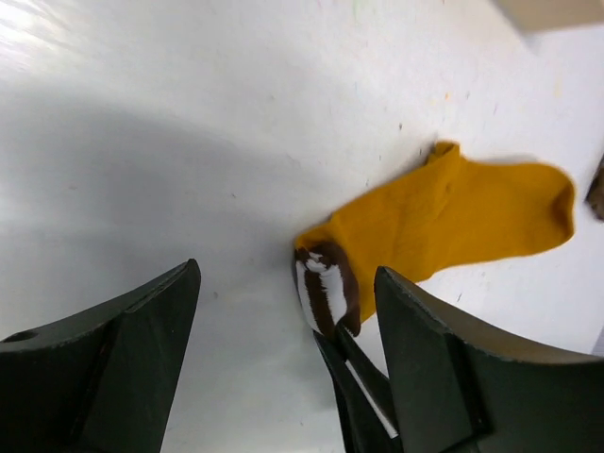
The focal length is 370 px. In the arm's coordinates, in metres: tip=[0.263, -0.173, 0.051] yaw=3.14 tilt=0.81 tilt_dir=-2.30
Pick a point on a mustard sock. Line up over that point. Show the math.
Mustard sock: pixel (458, 211)
Going straight down, the gripper lands at: (239, 242)
Error right in the picture ≈ 0.168 m
Error up in the picture ≈ -0.006 m (measured parallel to the ground, though from here the point appears above the landing spot)
Picture right, in the arm's axes = (cos(yaw), sin(yaw)) = (cos(3.14), sin(3.14)) = (-1.000, 0.002)
Picture up, in the arm's axes = (-sin(yaw), cos(yaw)) = (-0.002, -1.000)
Move = error right × picture right + error up × picture up = 0.168 × (-1.000, 0.002) + (-0.006) × (-0.002, -1.000) = (-0.168, 0.006) m
New position = tip + move = (0.263, -0.173) + (-0.168, 0.006) = (0.095, -0.167) m
Length of the move = √((-0.168)² + 0.006²) = 0.168 m
Lined up already (within 0.02 m)? 0.168 ≥ 0.02, so no
